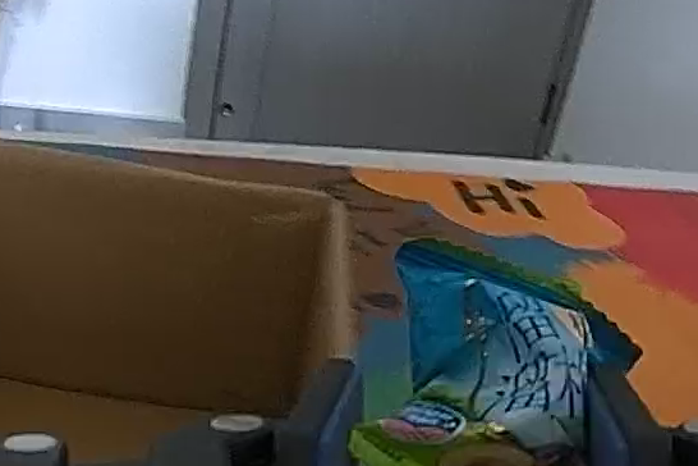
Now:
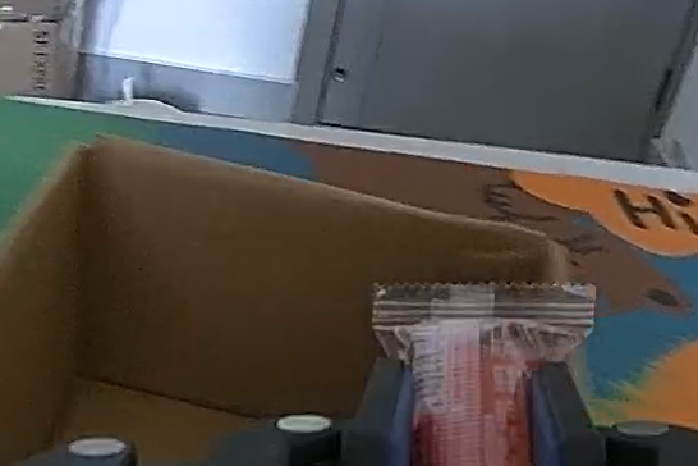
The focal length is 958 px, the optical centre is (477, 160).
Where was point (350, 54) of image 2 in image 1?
[235, 89]
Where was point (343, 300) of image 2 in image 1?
[150, 270]
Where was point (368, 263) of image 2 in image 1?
[169, 232]
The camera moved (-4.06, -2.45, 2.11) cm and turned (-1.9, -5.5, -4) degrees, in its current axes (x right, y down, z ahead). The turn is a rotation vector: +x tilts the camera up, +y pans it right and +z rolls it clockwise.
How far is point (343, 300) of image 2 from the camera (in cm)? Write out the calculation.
Match in image 1: (150, 270)
Lens distortion: too large to triangulate
Depth by eye ≈ 30.1 cm
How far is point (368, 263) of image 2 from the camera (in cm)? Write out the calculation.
Match in image 1: (169, 232)
Lens distortion: too large to triangulate
Depth by eye ≈ 29.6 cm
